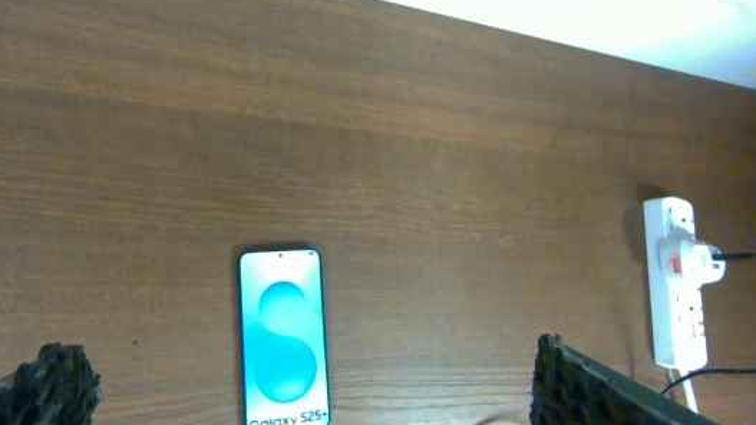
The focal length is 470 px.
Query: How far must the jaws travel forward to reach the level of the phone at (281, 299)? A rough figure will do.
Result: About 0.26 m.
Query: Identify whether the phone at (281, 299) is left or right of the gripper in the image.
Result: Left.
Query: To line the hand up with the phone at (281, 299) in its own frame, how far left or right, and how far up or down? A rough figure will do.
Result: Left 0.03 m; down 0.18 m.
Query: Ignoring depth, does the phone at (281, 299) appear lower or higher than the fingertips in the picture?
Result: Higher.
